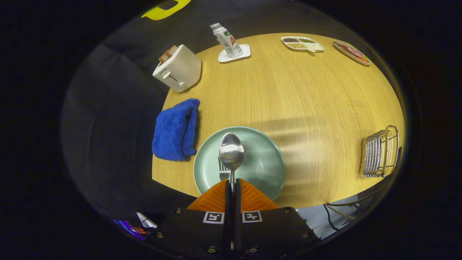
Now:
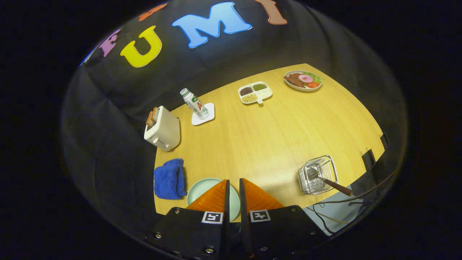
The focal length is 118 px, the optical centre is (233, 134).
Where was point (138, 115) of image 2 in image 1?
[154, 62]
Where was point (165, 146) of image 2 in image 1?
[179, 84]
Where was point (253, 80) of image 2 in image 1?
[297, 35]
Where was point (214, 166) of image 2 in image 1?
[247, 111]
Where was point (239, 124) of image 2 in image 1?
[286, 64]
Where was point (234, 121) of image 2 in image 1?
[279, 61]
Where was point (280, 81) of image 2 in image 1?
[329, 44]
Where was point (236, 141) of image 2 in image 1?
[284, 81]
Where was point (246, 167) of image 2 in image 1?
[298, 116]
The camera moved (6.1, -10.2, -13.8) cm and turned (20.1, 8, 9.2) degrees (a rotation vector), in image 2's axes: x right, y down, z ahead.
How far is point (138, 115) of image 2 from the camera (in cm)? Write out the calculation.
Same point in image 1: (154, 62)
Lens distortion: too large to triangulate
Estimated depth: about 77.5 cm
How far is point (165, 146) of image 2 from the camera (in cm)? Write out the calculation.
Same point in image 1: (179, 84)
Lens distortion: too large to triangulate
Estimated depth: about 51.5 cm
